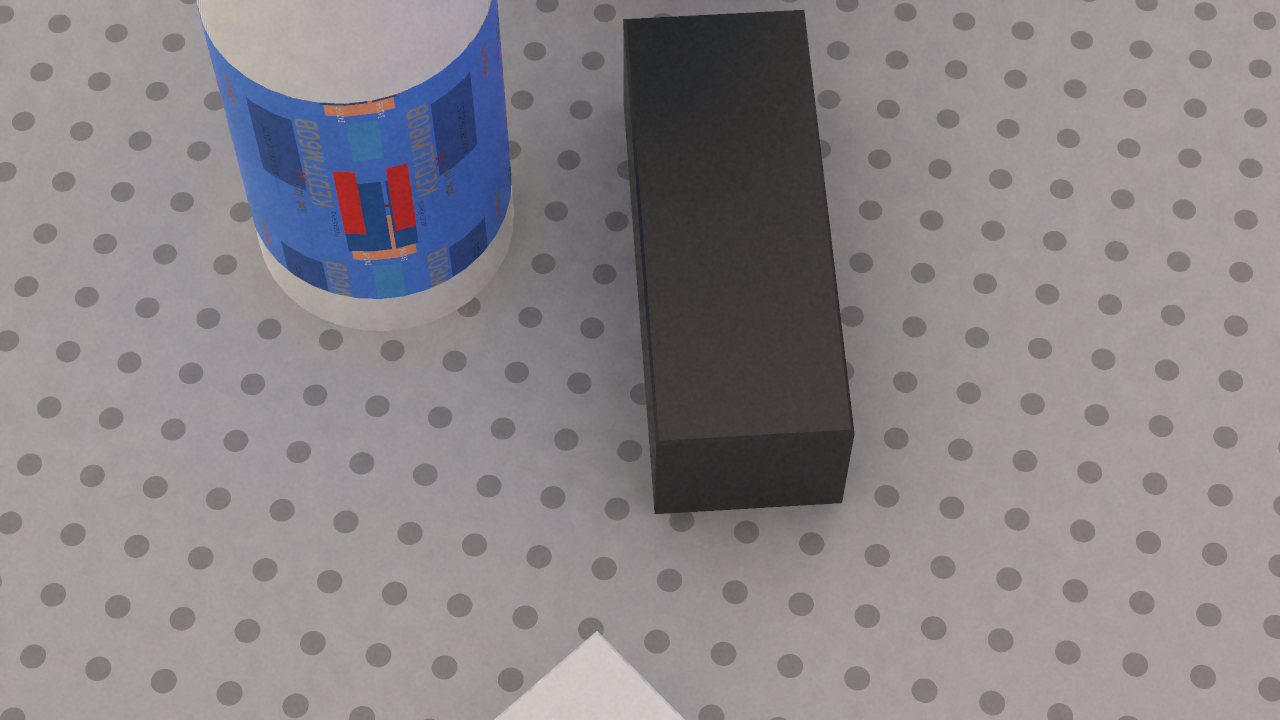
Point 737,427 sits 51 centimeters from the camera.
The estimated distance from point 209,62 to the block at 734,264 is 15 centimeters.
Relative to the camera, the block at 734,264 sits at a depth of 53 centimeters.
